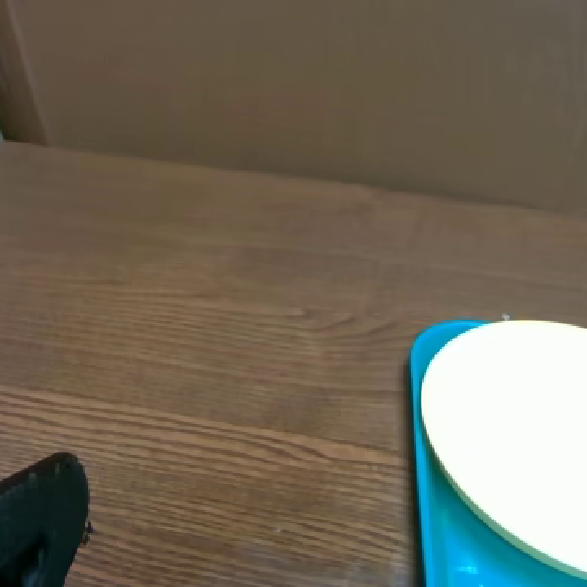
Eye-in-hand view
1. What is the two-direction offset between the gripper axis and the tray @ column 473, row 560?
A) 6.3 cm right; 15.2 cm down B) 6.3 cm left; 15.2 cm down C) 6.3 cm left; 15.2 cm up D) 6.3 cm right; 15.2 cm up
A
2. how far away is the tray from the camera in this shot
A) 8.3 cm B) 25.2 cm C) 14.4 cm D) 4.8 cm
B
3. Exercise: find the lateral displacement from the fingertips to the yellow plate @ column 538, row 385.
A) 12.8 cm right B) 12.8 cm left
A
4. Distance the end effector must still advance to draw level with the yellow plate?
A) 35.8 cm B) 21.3 cm
B
